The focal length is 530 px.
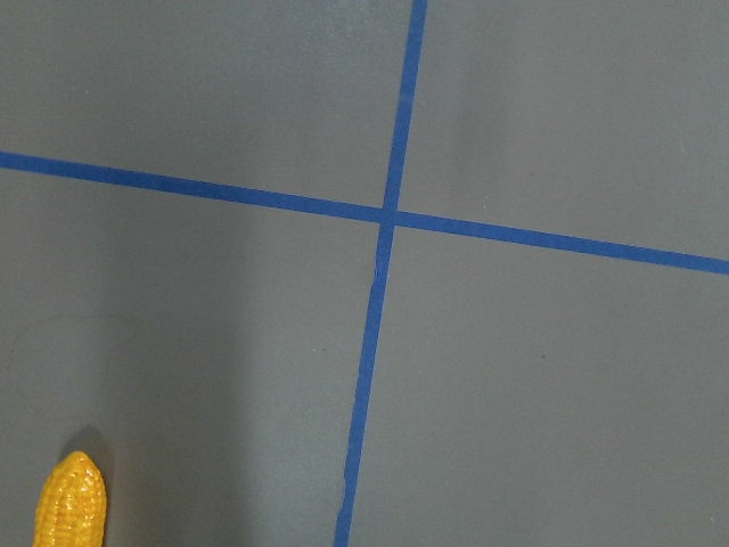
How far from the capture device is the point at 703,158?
37.1 centimetres

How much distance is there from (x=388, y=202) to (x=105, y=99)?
192 millimetres

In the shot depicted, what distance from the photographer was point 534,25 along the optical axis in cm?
35.3

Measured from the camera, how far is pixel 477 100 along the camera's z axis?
35.4 cm

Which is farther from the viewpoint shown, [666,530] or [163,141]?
[666,530]

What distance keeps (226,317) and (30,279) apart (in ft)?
0.41

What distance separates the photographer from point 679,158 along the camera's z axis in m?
0.37

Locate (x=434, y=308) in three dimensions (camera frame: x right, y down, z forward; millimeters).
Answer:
(48, 25, 363)

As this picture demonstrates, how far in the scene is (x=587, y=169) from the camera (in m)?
0.36

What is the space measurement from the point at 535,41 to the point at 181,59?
23.4cm

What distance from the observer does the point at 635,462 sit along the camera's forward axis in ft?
1.27

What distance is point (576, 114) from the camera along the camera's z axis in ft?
1.18

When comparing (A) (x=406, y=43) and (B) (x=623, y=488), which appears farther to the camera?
(B) (x=623, y=488)

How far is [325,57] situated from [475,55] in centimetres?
10.0

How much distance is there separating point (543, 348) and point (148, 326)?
27.1 cm

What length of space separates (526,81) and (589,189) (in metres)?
0.09

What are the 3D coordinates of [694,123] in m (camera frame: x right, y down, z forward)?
(0.232, -0.104, 0.369)

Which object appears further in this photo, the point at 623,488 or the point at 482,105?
the point at 623,488

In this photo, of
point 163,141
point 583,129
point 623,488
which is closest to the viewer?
point 163,141

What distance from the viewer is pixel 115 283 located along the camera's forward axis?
13.47 inches

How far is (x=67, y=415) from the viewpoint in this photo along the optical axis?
346 mm

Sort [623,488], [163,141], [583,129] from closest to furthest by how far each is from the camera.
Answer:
[163,141]
[583,129]
[623,488]

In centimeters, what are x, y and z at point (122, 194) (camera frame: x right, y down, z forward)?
(-15.6, -5.0, 33.8)
